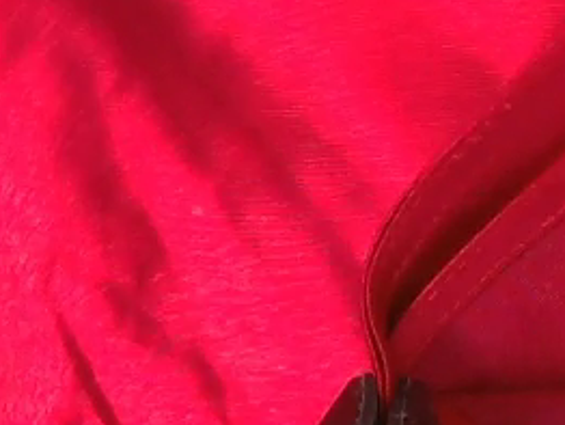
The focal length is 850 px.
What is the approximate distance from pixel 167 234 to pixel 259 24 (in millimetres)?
49

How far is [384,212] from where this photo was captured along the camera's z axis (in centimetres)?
16.3

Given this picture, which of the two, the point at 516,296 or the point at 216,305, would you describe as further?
the point at 216,305

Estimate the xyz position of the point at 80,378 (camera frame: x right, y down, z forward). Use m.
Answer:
(-0.047, 0.039, 0.204)

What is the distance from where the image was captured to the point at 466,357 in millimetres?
150

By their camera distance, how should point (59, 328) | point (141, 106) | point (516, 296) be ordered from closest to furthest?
point (516, 296), point (141, 106), point (59, 328)

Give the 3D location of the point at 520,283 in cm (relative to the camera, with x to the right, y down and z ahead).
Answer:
(4.2, 1.3, 14.7)

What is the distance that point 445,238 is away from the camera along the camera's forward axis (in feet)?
0.491

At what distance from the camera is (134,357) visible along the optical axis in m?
0.198

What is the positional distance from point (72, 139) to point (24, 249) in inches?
1.18

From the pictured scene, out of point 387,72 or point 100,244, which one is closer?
point 387,72

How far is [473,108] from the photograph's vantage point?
152mm

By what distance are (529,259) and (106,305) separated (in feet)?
0.320

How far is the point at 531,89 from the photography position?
14.2 cm

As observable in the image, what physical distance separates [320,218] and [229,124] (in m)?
0.026

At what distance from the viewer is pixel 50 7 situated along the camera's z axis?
0.180 m

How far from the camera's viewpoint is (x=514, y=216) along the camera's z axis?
14.5 centimetres

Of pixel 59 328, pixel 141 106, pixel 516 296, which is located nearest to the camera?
pixel 516 296

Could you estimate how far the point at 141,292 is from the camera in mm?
192

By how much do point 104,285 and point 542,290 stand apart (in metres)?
0.098

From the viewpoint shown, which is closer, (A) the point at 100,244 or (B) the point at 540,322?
(B) the point at 540,322

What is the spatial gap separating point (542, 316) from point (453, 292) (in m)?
0.017

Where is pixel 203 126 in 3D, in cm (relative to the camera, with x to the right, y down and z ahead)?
(-1.5, -1.7, 17.5)
